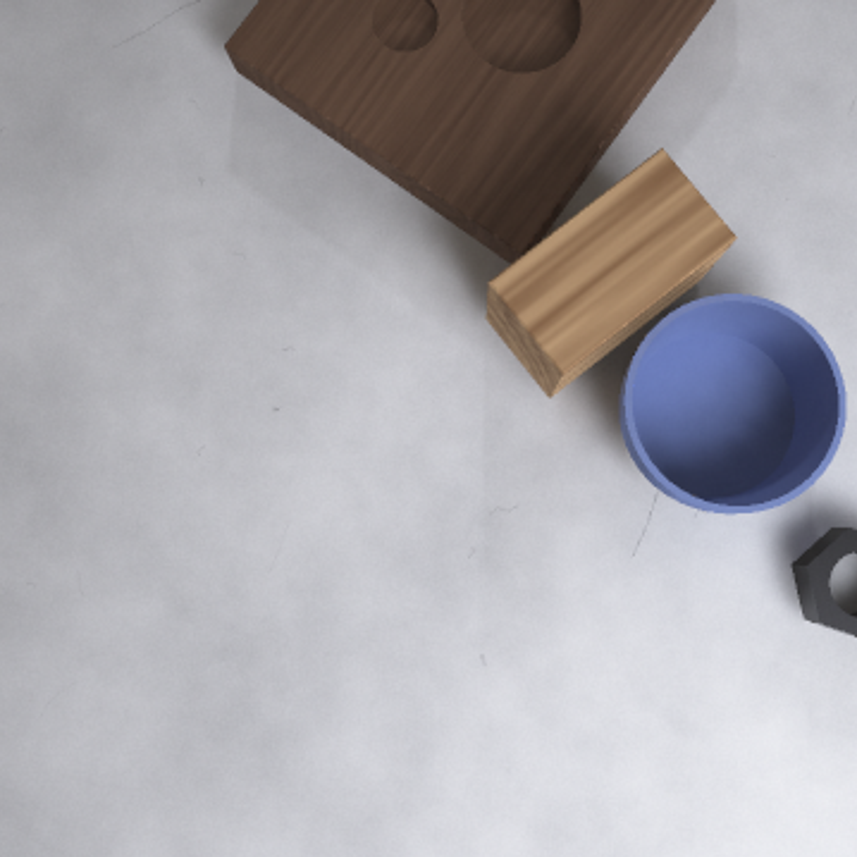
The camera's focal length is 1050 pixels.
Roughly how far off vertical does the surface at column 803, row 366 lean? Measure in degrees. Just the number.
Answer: 7
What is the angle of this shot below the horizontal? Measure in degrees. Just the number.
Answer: 84
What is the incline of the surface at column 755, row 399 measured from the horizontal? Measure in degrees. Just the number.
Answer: 0
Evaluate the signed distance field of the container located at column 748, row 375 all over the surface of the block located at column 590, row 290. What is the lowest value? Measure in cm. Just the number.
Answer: 0.4
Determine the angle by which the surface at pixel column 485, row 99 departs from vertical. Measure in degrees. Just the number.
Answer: 90
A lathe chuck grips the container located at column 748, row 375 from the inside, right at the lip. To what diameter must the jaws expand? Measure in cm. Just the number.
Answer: 6.3
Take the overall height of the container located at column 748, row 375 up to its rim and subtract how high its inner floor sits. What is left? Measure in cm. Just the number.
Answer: 3.2
